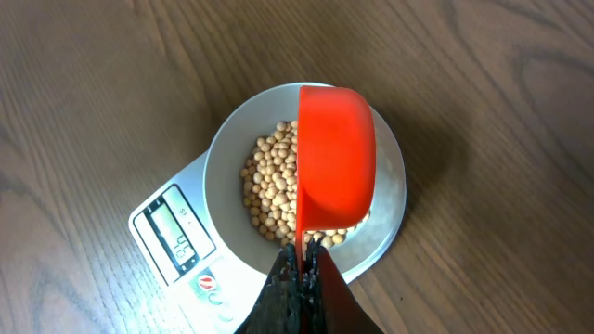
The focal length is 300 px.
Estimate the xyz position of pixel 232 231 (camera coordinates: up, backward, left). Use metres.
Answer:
(-0.041, -0.189, 0.039)

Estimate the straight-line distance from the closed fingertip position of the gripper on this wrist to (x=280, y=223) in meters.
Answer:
0.115

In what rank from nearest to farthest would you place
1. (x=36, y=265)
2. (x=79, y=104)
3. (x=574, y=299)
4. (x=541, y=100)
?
(x=574, y=299) < (x=541, y=100) < (x=36, y=265) < (x=79, y=104)

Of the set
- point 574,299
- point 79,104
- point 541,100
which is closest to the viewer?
point 574,299

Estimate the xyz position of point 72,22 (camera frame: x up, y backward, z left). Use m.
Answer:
(0.160, -0.334, 0.248)

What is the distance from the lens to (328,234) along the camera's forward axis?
0.209m

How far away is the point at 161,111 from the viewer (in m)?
0.296

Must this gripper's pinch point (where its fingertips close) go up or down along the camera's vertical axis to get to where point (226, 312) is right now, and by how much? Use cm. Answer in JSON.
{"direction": "down", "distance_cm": 7.9}

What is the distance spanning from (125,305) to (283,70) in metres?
0.257

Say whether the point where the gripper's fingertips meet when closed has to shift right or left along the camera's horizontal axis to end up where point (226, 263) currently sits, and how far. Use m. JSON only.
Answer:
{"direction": "left", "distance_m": 0.053}

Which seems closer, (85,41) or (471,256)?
(471,256)

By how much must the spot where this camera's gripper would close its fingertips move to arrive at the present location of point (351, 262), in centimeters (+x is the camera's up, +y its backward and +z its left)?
(-2.0, -7.6, -3.3)

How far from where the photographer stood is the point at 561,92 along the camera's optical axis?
0.246 metres

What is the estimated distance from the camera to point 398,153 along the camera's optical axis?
6.65 inches

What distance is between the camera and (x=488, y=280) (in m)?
0.228

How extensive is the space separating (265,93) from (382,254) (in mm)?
144

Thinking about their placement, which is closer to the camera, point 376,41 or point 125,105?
point 376,41

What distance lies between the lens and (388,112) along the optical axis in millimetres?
264

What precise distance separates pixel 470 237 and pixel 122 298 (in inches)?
11.80

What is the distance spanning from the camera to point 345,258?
18.1 centimetres

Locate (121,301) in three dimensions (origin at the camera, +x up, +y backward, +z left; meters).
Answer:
(-0.122, -0.266, 0.154)

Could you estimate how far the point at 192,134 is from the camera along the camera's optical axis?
287 millimetres

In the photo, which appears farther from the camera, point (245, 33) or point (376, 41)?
point (245, 33)

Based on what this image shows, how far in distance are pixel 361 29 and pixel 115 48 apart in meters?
0.257

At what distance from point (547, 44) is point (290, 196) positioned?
10.06 inches

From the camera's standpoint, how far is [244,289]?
0.761 feet

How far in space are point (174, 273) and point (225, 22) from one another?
24.3cm
